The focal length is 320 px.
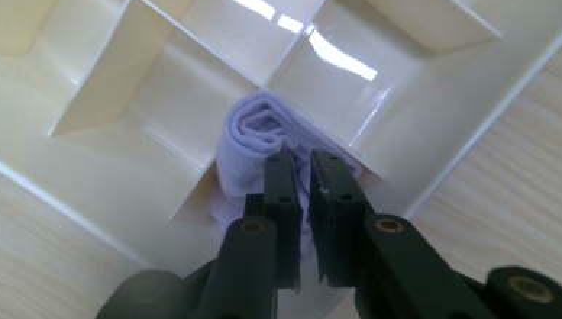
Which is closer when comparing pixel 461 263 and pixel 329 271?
pixel 329 271

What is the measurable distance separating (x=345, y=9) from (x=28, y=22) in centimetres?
15.3

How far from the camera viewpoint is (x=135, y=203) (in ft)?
0.380

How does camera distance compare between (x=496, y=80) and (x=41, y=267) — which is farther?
(x=41, y=267)

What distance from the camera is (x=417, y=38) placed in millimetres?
150

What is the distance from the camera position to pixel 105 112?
0.472 feet

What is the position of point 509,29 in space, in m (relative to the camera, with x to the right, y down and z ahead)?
(0.076, -0.043, 0.105)

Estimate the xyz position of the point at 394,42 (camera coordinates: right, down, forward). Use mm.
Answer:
(55, -57, 154)

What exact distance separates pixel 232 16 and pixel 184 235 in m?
0.105

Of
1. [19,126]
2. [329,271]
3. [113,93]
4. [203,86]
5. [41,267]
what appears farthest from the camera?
[41,267]

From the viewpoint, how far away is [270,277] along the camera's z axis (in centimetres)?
5.6

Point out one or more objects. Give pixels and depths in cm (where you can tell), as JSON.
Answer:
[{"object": "rolled pale lilac cloth", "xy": [252, 138]}, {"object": "white divided tray", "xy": [417, 122], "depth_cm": 12.4}]

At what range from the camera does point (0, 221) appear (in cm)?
18.1

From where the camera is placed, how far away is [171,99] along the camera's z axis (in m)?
0.162

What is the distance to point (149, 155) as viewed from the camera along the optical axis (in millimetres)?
154

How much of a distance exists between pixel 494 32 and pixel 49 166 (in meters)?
0.157

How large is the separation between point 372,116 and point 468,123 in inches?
2.77

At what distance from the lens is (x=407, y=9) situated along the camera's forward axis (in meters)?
0.133
